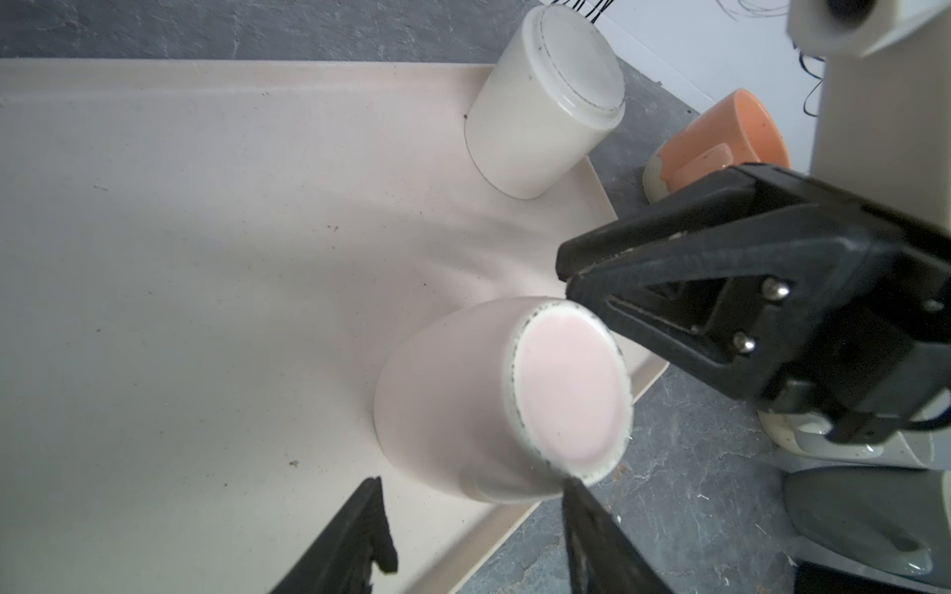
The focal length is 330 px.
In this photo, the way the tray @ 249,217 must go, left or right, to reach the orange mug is right.
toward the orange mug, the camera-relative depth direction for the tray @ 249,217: farther
